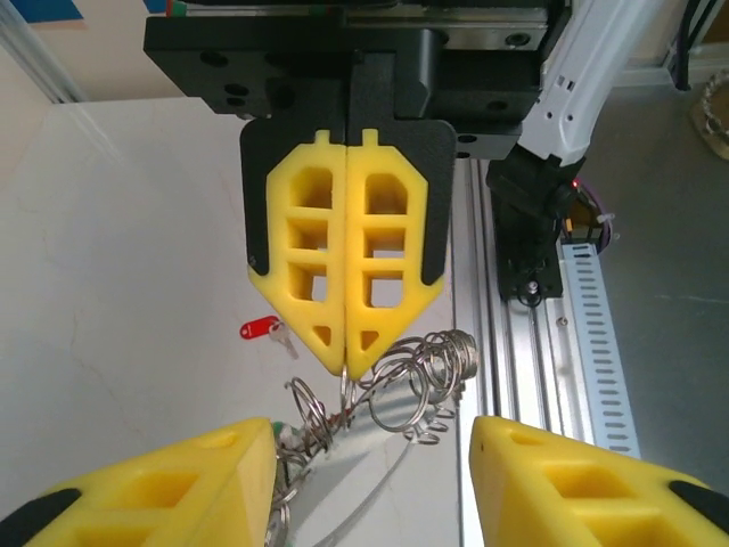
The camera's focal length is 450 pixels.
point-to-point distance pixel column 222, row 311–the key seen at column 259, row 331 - 2.3 in.
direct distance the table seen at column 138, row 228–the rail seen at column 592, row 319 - 23.9 in.
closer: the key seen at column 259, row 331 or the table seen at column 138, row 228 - The key.
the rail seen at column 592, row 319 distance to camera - 19.6 in.
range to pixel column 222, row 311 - 21.9 in.
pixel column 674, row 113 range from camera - 24.7 in.
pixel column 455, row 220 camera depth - 23.0 in.
